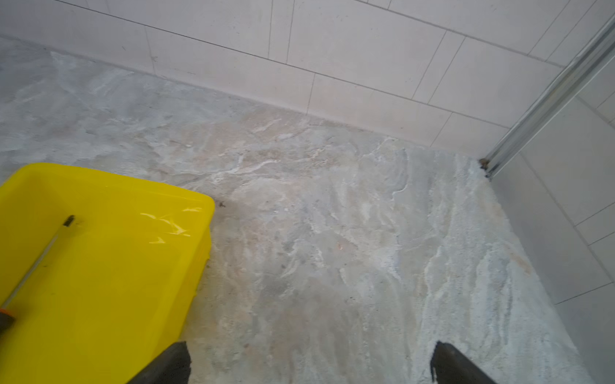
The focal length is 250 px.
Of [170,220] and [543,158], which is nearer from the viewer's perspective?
[170,220]

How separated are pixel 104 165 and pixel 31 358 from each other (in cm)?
23.0

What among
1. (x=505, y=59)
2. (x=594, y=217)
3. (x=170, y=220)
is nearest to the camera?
(x=170, y=220)

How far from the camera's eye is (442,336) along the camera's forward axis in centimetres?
27.7

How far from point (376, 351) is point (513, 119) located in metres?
0.562

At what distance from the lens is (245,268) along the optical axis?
0.289 metres

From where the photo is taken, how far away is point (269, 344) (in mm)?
241

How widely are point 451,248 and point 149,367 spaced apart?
39.8 cm

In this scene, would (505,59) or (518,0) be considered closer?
(518,0)

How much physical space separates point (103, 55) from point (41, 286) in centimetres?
46.3

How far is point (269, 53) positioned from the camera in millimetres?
510

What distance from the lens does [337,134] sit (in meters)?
0.507

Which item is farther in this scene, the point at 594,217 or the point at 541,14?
the point at 541,14

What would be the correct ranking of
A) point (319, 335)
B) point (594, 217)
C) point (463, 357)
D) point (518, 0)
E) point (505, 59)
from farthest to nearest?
point (505, 59)
point (518, 0)
point (594, 217)
point (319, 335)
point (463, 357)

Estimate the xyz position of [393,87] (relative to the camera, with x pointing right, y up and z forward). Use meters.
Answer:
(0.179, 0.202, 0.528)

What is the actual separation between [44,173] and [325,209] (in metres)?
0.309

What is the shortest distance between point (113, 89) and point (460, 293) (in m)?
0.649

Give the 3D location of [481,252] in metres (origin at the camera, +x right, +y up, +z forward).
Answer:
(0.271, -0.089, 0.372)

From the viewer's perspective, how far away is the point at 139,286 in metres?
0.253

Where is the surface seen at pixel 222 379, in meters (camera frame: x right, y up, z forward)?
(-0.078, -0.162, 0.216)

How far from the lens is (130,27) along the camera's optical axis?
486 millimetres

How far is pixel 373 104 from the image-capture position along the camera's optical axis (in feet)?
1.814

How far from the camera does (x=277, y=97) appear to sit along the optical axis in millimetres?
560
